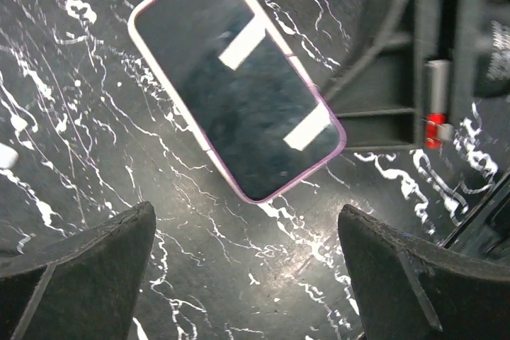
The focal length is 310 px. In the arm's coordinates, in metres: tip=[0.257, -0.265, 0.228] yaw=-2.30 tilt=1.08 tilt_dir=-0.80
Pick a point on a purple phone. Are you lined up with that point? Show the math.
Purple phone: pixel (230, 72)
Spot straight below the gripper: (225, 223)
Gap right in the picture ≈ -0.007 m
Gap up in the picture ≈ 0.084 m
Picture right, in the arm's axes = (cos(yaw), sin(yaw)) = (cos(-2.30), sin(-2.30)) = (-0.666, -0.746)
Picture up, in the arm's axes = (-sin(yaw), cos(yaw)) = (0.746, -0.666)
Move = gap right · picture right + gap up · picture up = -0.007 · (-0.666, -0.746) + 0.084 · (0.746, -0.666) = (0.067, -0.051) m
Target = tip + move = (0.257, -0.265) + (0.067, -0.051) = (0.324, -0.316) m
Length of the move = √(0.067² + (-0.051)²) = 0.084 m
Lined up (within 0.02 m)? 0.084 ≥ 0.02, so no
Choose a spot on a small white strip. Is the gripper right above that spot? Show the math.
Small white strip: pixel (251, 35)
Spot straight below the gripper: (225, 223)
Gap right in the picture ≈ 0.005 m
Gap up in the picture ≈ 0.106 m
Picture right, in the arm's axes = (cos(yaw), sin(yaw)) = (cos(-2.30), sin(-2.30)) = (-0.666, -0.746)
Picture up, in the arm's axes = (-sin(yaw), cos(yaw)) = (0.746, -0.666)
Move = gap right · picture right + gap up · picture up = 0.005 · (-0.666, -0.746) + 0.106 · (0.746, -0.666) = (0.076, -0.074) m
Target = tip + move = (0.257, -0.265) + (0.076, -0.074) = (0.333, -0.339) m
Length of the move = √(0.076² + (-0.074)²) = 0.106 m
Lined up (within 0.02 m)? 0.106 ≥ 0.02, so no
